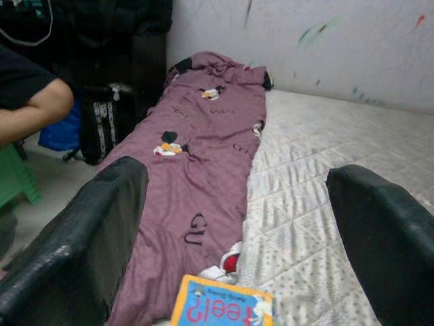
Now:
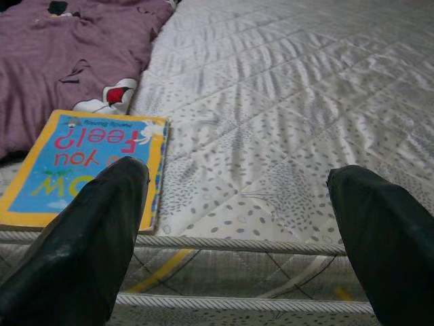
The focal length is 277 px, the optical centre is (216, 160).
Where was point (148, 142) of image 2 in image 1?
[261, 323]
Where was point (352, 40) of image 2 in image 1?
[427, 196]
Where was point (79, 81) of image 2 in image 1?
[201, 243]
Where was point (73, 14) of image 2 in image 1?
[182, 147]
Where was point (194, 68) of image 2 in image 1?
[286, 223]
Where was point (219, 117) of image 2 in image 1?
[314, 292]
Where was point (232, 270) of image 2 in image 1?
out of view
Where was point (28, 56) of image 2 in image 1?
[154, 197]
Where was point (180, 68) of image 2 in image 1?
[273, 220]
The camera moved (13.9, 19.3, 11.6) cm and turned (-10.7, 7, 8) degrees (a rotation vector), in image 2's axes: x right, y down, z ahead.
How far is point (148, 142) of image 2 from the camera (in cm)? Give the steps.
Match in image 1: (261, 323)
Lens distortion: small
Corrected for the turn = (261, 323) rotated by (10.7, -7, -8) degrees = (241, 253)
Disparity in y = 253 − 142 = 111 px
Pixels from centre = 253 − 160 = 93 px
Depth = (focal length × move down − pixels from centre × move ahead) / disparity = (277 × 19.3 − 93 × 11.6) / 111 = (5346.1 − 1078.8) / 111 = 4267.3 / 111 = 38.4 cm
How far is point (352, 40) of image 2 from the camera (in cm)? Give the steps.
Match in image 1: (427, 196)
Lens distortion: small
Corrected for the turn = (427, 196) rotated by (10.7, -7, -8) degrees = (378, 118)
Disparity in y = 118 − 40 = 78 px
Pixels from centre = 118 − 160 = -42 px
Depth = (focal length × move down − pixels from centre × move ahead) / disparity = (277 × 19.3 − (-42) × 11.6) / 78 = (5346.1 − (-487.2)) / 78 = 5833.3 / 78 = 74.8 cm
